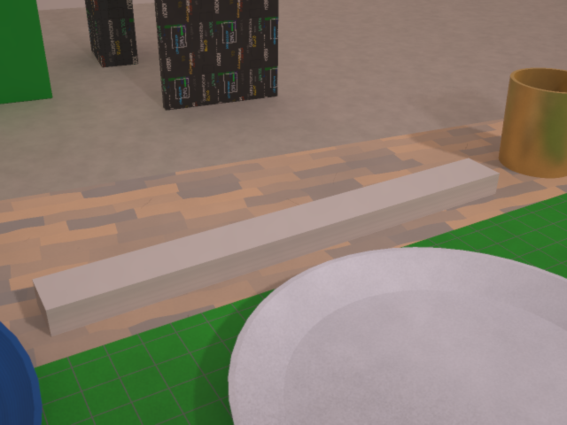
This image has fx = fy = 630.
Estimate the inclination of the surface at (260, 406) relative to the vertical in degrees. 59
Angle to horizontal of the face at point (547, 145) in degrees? 87
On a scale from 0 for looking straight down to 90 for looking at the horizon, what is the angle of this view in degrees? 61
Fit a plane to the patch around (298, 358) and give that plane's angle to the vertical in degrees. 90
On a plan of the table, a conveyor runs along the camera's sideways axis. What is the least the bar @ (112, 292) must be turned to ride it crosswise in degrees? 58
